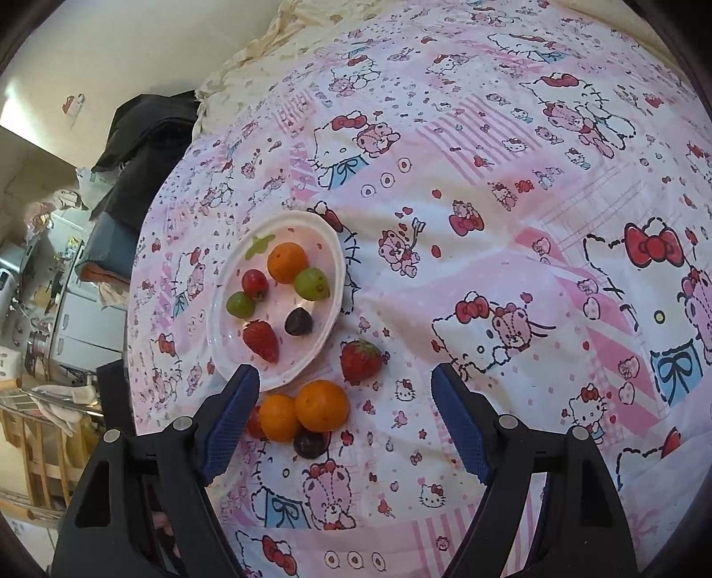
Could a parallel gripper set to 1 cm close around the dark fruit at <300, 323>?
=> No
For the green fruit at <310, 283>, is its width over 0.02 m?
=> Yes
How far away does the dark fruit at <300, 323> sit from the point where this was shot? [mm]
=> 249 mm
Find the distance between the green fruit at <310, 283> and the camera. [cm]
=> 24.7 cm
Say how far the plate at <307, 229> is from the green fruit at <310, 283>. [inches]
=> 2.8 in
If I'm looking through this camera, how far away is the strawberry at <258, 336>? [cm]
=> 25.7 cm
